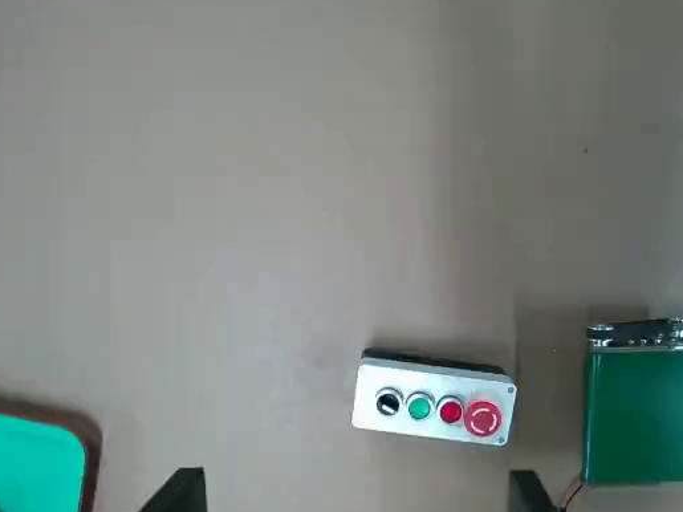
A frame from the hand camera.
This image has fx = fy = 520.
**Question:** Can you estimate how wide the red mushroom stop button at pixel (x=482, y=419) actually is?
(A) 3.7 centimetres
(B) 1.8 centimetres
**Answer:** (A) 3.7 centimetres

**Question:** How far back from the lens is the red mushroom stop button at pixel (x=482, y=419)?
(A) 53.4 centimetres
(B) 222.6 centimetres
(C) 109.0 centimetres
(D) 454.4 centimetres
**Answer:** (A) 53.4 centimetres

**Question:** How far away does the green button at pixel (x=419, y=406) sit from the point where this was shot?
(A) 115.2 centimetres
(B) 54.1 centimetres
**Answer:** (B) 54.1 centimetres

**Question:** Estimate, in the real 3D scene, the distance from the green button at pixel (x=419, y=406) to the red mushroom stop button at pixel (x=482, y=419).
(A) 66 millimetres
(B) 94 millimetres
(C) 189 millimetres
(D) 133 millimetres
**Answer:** (A) 66 millimetres

